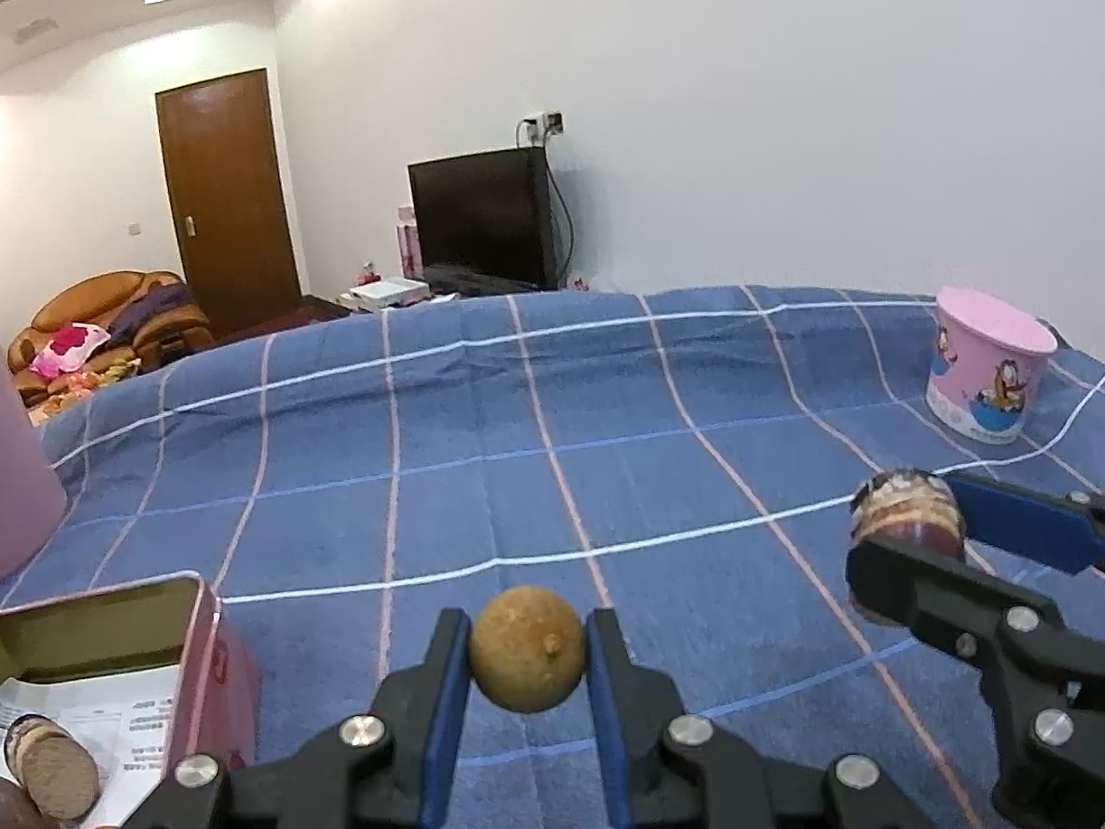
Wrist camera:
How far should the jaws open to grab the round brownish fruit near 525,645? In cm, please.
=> Roughly 2.3 centimetres.
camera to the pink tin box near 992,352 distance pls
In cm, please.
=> Close to 25.6 centimetres.
